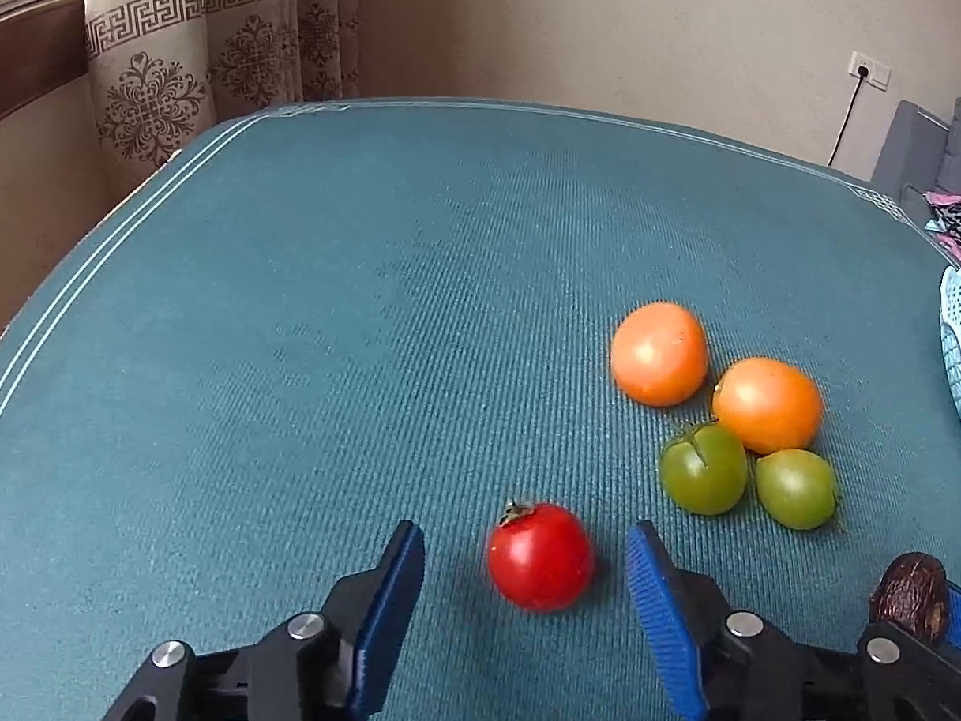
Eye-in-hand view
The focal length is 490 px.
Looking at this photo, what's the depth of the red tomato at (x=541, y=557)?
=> The camera is 12.0cm from the red tomato at (x=541, y=557).
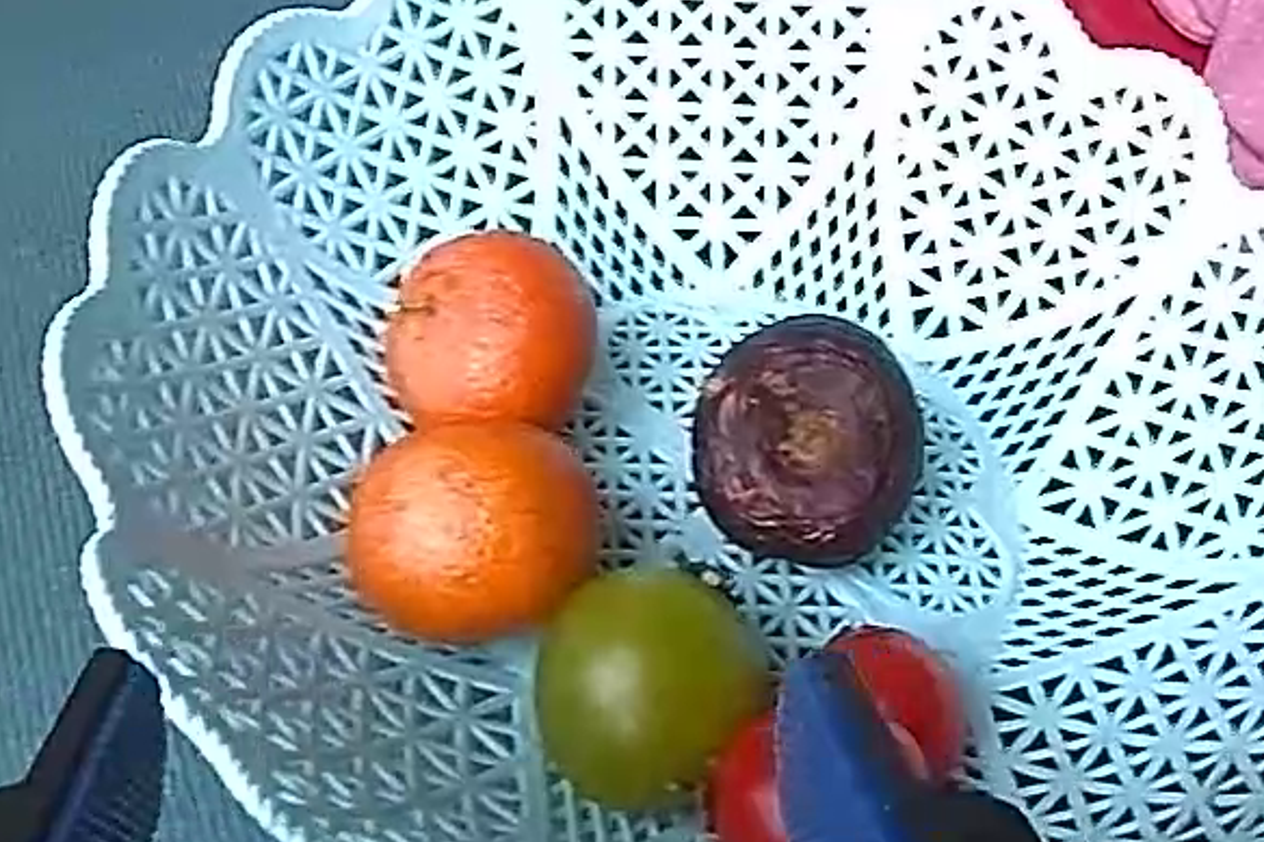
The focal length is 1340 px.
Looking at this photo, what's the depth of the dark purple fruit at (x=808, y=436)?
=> The camera is 21.2cm from the dark purple fruit at (x=808, y=436).
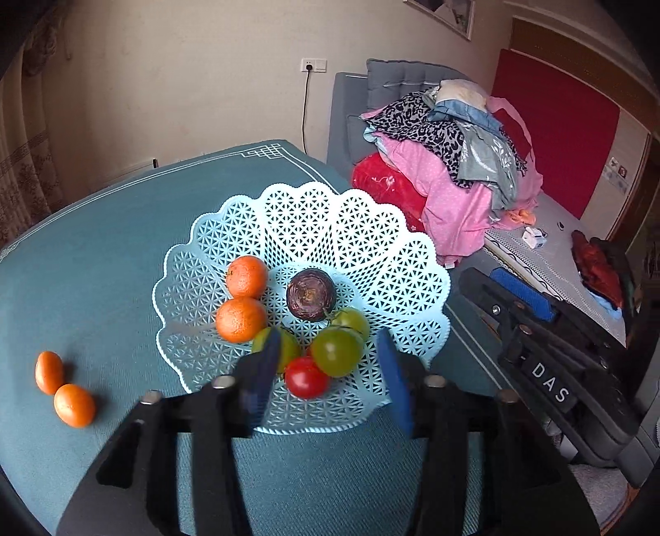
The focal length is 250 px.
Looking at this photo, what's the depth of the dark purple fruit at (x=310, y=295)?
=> The camera is 19.4cm from the dark purple fruit at (x=310, y=295).
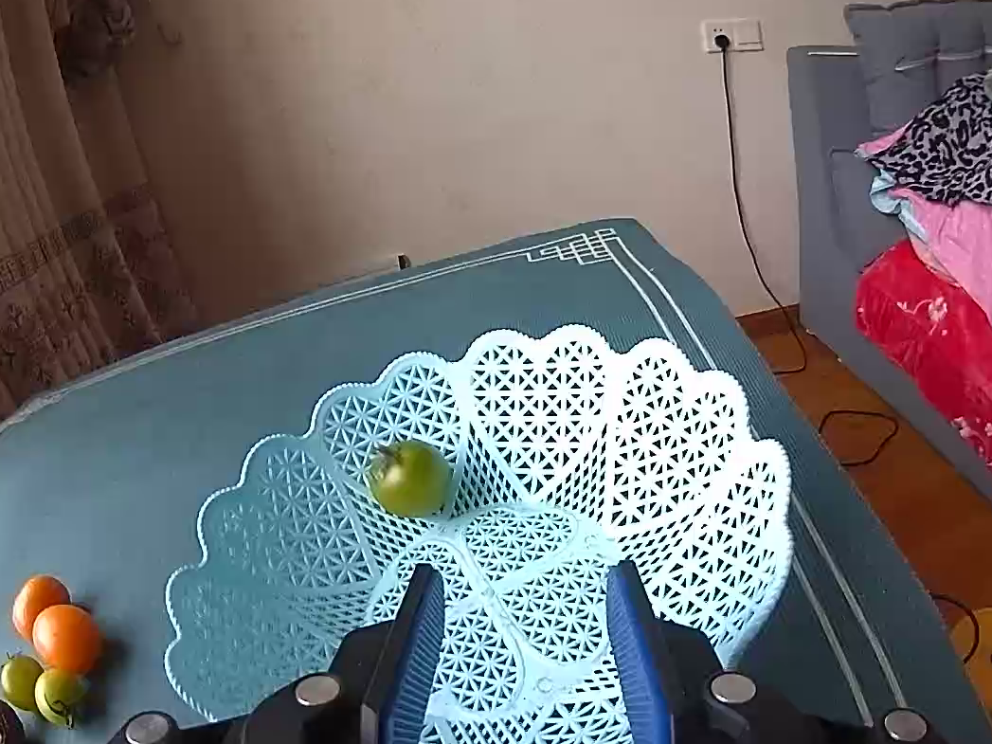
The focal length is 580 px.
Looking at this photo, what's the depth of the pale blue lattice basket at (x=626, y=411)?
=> The camera is 23.8cm from the pale blue lattice basket at (x=626, y=411).
